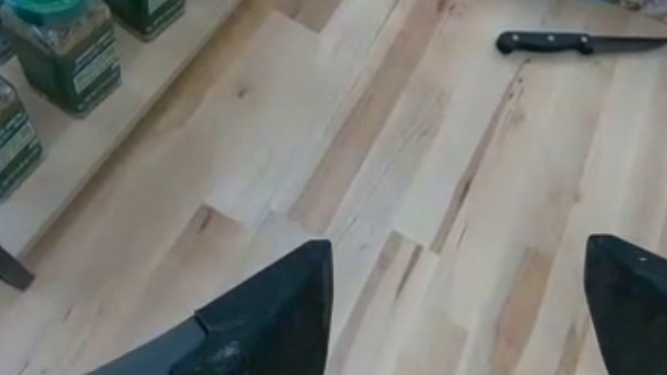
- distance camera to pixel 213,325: 2.9 inches
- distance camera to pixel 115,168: 17.6 inches
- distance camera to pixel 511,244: 19.3 inches
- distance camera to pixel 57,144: 15.8 inches
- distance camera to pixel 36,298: 16.0 inches
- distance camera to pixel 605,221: 20.4 inches
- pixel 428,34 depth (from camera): 21.9 inches
